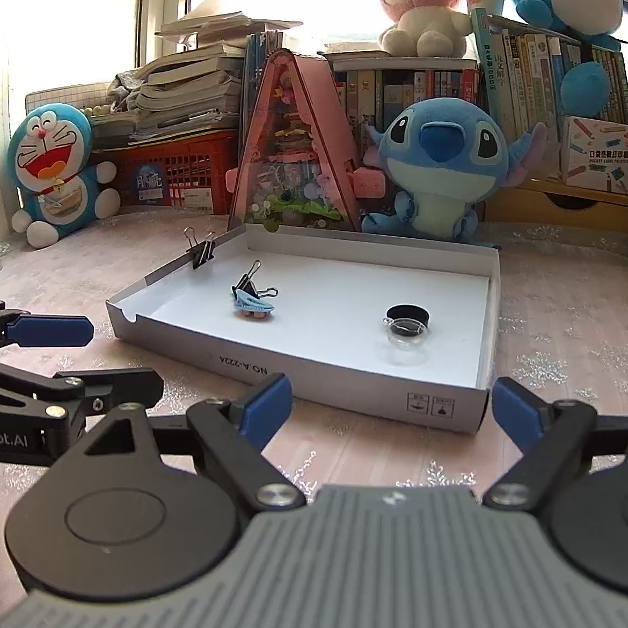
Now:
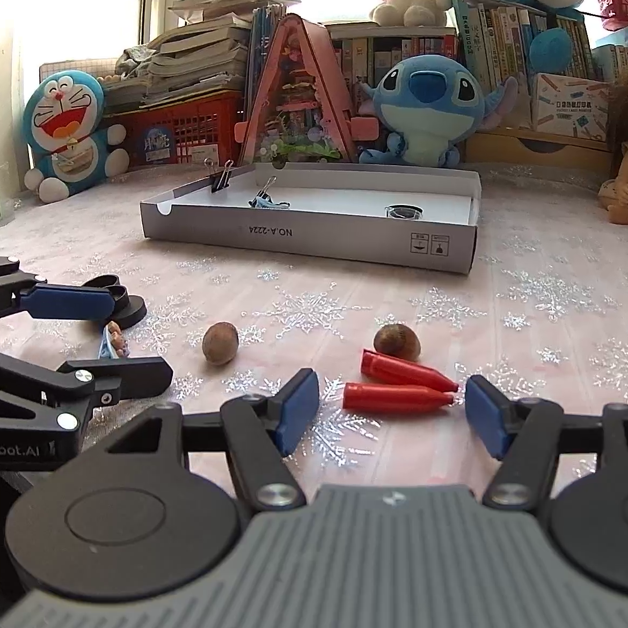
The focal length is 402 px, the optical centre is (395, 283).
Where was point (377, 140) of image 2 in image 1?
[383, 199]
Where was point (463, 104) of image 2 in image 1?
[484, 163]
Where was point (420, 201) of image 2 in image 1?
[428, 284]
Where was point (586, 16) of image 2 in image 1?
[623, 45]
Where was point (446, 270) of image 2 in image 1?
[449, 429]
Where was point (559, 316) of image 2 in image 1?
hidden
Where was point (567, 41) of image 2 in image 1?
[603, 79]
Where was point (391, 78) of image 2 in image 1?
[399, 127]
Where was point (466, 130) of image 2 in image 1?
[486, 191]
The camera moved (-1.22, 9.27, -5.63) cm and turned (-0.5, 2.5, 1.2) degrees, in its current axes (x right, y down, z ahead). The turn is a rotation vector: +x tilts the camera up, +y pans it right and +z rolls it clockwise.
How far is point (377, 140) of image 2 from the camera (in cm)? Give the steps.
Same point in image 1: (383, 199)
Lens distortion: too large to triangulate
Depth ≈ 53.9 cm
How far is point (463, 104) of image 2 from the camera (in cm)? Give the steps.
Same point in image 1: (484, 163)
Lens distortion: too large to triangulate
Depth ≈ 47.2 cm
